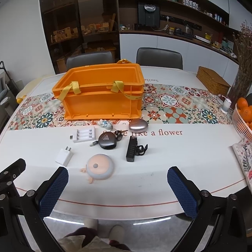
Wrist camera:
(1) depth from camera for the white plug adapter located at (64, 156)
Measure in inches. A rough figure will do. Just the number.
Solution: 12
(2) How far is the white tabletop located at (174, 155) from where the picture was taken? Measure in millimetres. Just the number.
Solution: 333
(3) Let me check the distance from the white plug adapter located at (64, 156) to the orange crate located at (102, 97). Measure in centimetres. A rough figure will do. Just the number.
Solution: 21
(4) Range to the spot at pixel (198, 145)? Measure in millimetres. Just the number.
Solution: 354
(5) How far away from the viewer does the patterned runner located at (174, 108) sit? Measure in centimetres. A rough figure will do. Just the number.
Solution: 47
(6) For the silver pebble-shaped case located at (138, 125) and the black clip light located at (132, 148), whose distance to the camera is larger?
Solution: silver pebble-shaped case
